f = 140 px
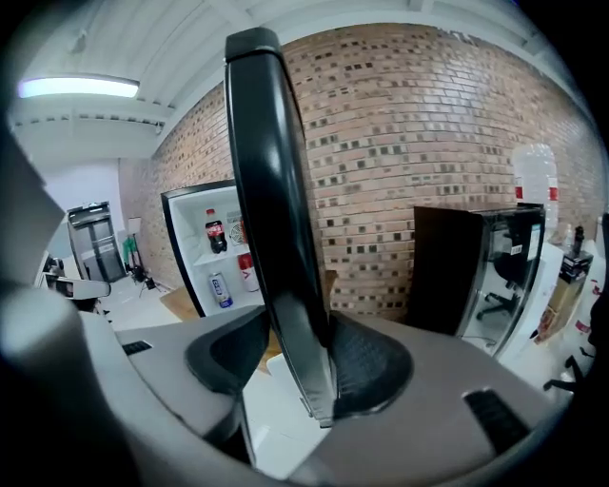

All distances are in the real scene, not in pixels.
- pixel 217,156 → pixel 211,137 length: 8.6 inches
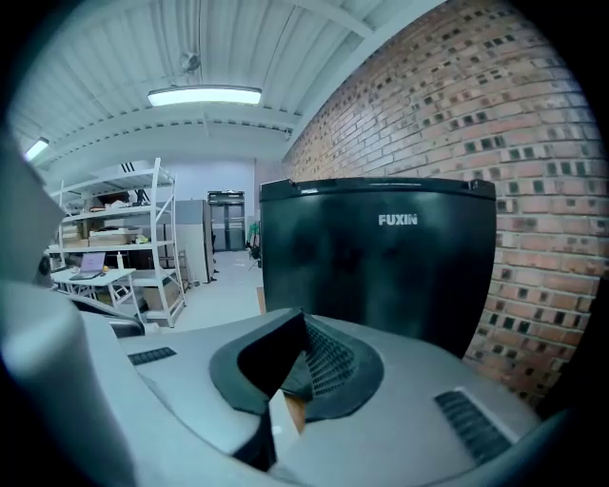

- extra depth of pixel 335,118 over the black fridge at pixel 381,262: 34.4 inches
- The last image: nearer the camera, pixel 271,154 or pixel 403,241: pixel 403,241
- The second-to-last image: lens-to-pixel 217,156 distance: 40.5 inches
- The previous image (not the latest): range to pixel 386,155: 25.7 inches
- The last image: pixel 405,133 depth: 22.0 inches
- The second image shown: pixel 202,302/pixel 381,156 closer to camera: pixel 381,156
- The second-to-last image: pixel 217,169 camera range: 41.9 inches
